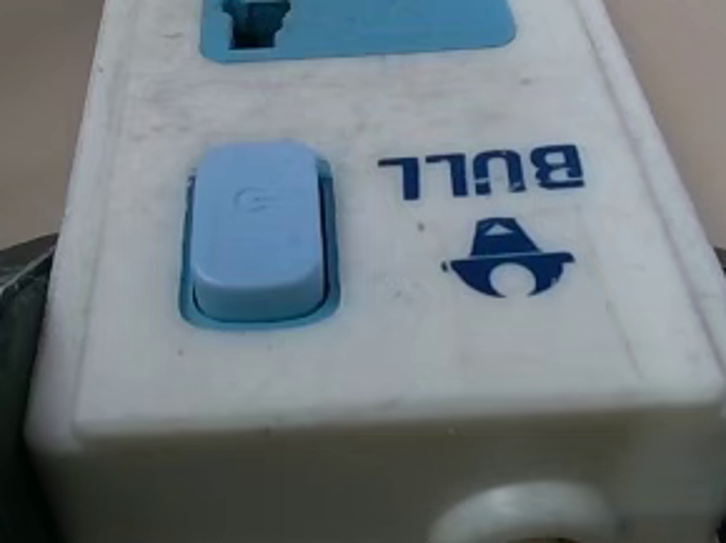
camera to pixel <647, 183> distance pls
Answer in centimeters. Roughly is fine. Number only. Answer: 8
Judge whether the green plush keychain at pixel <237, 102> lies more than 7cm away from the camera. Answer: green plush keychain not visible
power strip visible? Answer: yes
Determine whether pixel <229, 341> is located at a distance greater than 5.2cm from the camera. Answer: yes
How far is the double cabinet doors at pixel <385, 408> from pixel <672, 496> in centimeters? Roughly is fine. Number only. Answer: not visible
